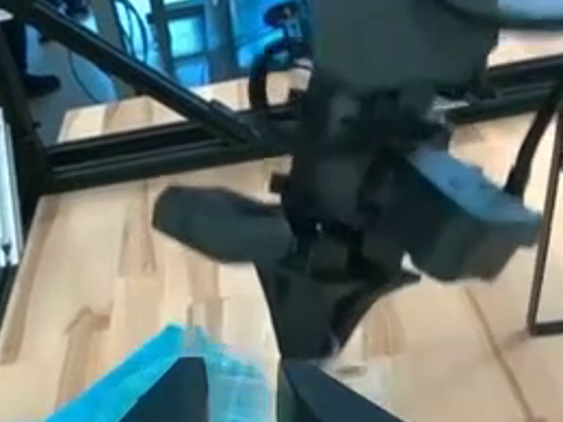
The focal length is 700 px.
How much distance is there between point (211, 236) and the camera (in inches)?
11.36

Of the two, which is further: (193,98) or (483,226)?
(193,98)

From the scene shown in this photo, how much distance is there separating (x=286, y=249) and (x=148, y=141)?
0.491 metres

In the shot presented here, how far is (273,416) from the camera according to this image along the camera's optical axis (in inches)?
18.44

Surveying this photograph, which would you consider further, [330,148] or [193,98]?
[193,98]

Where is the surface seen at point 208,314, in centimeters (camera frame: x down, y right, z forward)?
(8.3, -5.9, 55.6)

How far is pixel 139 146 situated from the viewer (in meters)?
0.758

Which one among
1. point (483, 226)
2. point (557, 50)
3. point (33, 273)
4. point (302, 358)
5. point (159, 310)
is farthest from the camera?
point (557, 50)

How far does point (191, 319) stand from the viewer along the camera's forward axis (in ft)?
1.814

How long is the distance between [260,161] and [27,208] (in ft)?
0.807

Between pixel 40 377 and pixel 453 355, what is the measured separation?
0.305m

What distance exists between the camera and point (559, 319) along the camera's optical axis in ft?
1.670

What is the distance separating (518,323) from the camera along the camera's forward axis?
51.2 centimetres

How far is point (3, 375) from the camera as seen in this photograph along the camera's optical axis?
526 mm

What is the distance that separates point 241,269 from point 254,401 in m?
0.147

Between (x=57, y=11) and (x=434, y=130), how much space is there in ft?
1.453

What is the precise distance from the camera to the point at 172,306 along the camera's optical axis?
568mm

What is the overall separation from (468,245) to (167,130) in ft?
1.733

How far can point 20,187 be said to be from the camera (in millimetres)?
708

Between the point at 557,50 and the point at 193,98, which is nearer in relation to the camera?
the point at 193,98

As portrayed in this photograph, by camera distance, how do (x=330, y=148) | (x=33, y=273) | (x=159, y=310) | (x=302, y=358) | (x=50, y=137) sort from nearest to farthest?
(x=330, y=148), (x=302, y=358), (x=159, y=310), (x=33, y=273), (x=50, y=137)

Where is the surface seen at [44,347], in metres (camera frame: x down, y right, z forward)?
(0.110, -0.192, 0.546)

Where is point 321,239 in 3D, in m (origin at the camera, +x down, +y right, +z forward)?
(0.013, 0.017, 0.323)
